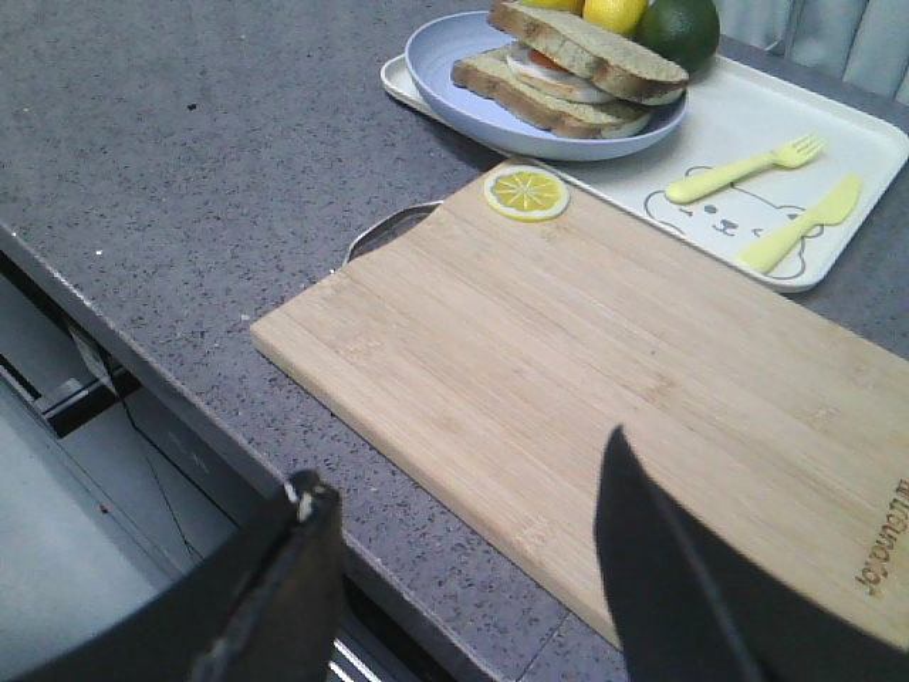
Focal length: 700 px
Query: What is the forward (approach-axis) distance from the jaw tips to the brown-crusted bread slice @ (627, 70)? Report lengths in centimetres.
Result: approximately 43 cm
Query: Say the move that gets the fingers lined up with the brown-crusted bread slice @ (627, 70). Report lengths in centimetres.
Result: 12 cm right; 6 cm up
